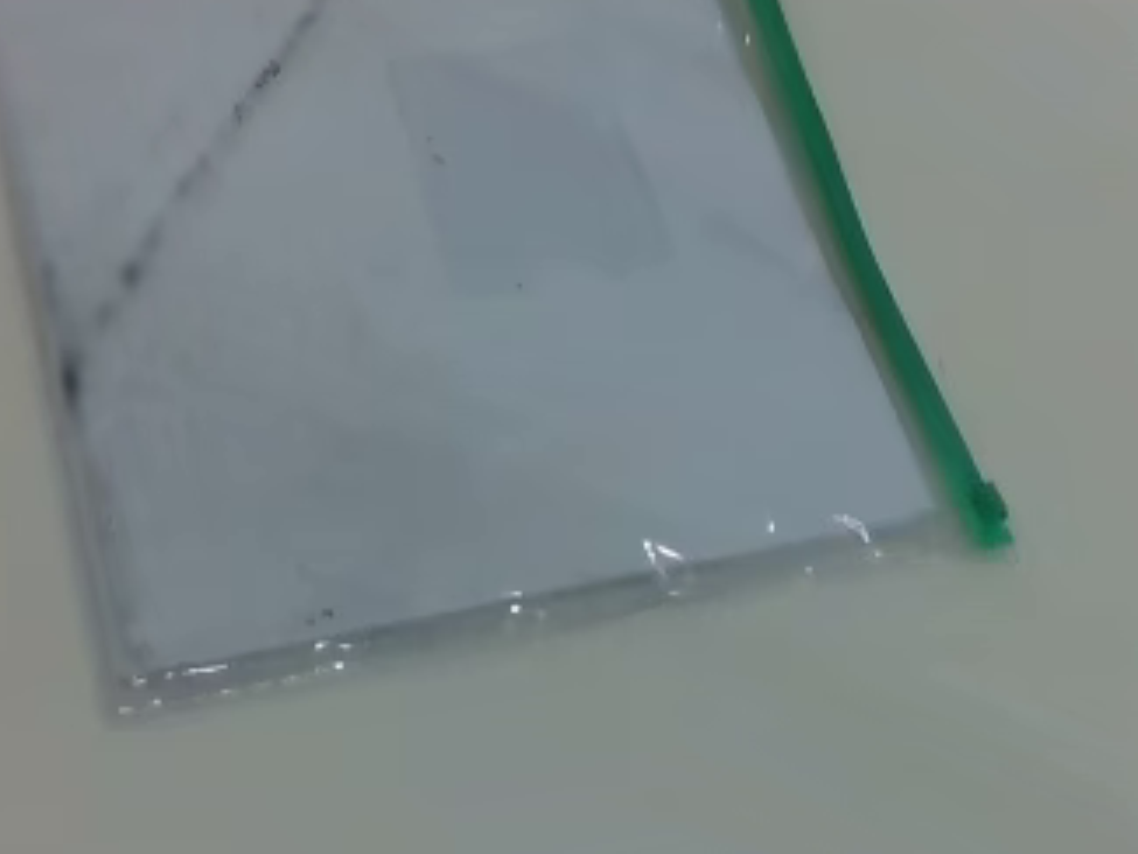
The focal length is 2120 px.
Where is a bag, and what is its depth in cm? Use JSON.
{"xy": [439, 232], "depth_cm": 60.9}
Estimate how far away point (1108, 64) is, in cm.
66.8
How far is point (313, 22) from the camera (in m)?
0.647
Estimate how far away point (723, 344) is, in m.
0.597
